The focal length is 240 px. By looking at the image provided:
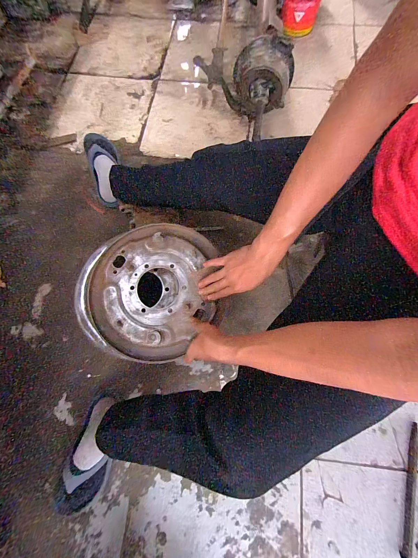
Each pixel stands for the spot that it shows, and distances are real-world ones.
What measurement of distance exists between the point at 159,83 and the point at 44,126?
49.1 cm

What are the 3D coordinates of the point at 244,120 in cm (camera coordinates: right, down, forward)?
(13.8, -62.3, 94.0)

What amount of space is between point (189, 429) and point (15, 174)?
98.0cm

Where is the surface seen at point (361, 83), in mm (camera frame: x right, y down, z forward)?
(156, -200, 244)

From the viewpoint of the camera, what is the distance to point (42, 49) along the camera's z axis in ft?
3.407

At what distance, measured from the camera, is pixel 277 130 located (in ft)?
3.082

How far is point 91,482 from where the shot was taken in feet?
1.819

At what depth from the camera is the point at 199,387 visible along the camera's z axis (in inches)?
25.16

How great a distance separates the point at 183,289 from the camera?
0.520 metres

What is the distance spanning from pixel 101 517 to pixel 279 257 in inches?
28.74

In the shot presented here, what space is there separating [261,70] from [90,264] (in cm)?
77.9

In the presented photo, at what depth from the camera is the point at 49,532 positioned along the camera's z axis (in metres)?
0.510

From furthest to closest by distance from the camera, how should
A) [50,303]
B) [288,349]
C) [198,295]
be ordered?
[50,303]
[198,295]
[288,349]

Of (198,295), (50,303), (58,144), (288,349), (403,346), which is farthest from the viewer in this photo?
(58,144)

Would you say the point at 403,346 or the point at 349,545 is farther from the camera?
the point at 349,545

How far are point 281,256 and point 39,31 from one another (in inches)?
60.65

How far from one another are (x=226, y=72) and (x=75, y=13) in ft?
2.570

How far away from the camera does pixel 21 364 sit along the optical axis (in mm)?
657

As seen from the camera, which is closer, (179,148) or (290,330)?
(290,330)

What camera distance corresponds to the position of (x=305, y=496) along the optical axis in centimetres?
57.5

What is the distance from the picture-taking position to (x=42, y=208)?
824 millimetres

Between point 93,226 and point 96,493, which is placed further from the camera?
point 93,226

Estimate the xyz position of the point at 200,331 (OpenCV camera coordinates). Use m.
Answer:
(-0.016, 0.096, 0.436)
